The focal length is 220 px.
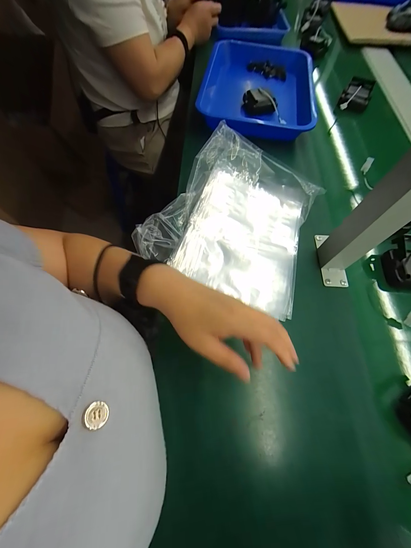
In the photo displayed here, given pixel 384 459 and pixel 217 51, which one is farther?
pixel 217 51

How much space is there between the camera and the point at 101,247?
0.981ft

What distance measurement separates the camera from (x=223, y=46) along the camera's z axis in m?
0.628

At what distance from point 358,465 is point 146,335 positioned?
33.6 cm

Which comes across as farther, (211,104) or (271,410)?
(211,104)

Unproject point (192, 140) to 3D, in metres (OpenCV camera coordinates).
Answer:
(-0.028, -0.293, 0.487)

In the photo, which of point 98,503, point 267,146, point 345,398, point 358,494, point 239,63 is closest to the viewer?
point 98,503

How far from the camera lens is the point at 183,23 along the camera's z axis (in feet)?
2.161

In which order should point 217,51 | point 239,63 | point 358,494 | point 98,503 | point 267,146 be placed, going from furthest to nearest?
point 239,63
point 217,51
point 267,146
point 358,494
point 98,503

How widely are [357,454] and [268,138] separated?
0.618m

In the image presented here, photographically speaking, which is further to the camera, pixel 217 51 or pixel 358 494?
pixel 217 51

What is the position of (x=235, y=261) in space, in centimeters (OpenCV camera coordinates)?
(5.0, -2.1, 36.6)

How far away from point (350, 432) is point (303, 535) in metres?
0.139

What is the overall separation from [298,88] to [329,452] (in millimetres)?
814

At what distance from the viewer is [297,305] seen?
0.389 m

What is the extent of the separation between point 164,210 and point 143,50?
0.444 m

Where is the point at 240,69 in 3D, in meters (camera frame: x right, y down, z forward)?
(0.111, -0.642, 0.698)

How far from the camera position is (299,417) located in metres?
0.353

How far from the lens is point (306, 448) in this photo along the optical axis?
1.068 ft

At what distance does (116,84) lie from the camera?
24.30 inches

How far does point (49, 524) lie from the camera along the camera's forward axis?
127 mm

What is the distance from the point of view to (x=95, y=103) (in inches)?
26.84

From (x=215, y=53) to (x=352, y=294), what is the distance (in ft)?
2.345
